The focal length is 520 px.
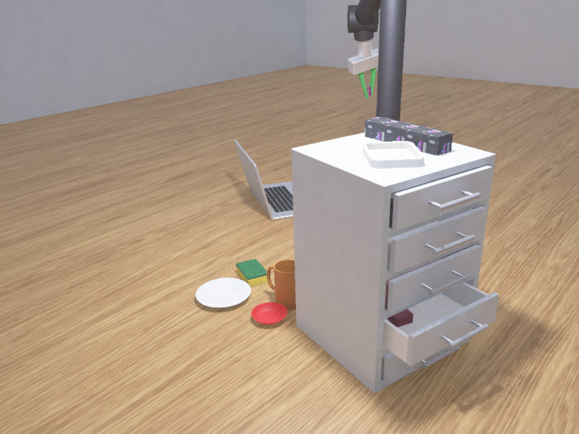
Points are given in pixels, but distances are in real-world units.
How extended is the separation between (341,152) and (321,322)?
1.309ft

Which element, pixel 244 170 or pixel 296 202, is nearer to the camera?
pixel 296 202

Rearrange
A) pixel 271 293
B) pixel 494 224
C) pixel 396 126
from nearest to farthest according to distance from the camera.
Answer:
pixel 396 126
pixel 271 293
pixel 494 224

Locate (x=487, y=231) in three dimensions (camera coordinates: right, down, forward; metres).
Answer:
(0.683, 0.049, 1.790)

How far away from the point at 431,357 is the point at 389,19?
935mm

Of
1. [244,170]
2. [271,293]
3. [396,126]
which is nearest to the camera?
[396,126]

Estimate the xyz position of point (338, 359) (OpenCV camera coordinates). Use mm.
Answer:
(112, 327, 1189)

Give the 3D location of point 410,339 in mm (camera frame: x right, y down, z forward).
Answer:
(230, 234, 992)

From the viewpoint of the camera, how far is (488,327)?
3.468 feet

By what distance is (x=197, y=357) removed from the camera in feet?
4.002

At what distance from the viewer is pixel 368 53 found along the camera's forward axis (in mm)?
1955

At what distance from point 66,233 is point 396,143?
51.32 inches

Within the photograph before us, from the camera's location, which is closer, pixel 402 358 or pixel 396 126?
pixel 402 358

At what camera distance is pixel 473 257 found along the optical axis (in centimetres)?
111.6

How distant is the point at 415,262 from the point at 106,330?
2.648 feet

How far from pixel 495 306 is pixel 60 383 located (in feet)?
3.177

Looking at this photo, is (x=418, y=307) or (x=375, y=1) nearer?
(x=418, y=307)

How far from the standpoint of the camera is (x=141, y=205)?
2.093 m

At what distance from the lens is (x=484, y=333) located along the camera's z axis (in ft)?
4.169

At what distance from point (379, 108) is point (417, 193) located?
2.338ft

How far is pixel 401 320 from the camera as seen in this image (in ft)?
3.680

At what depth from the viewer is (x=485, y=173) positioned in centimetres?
104.1

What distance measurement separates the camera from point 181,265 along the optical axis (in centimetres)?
162.8
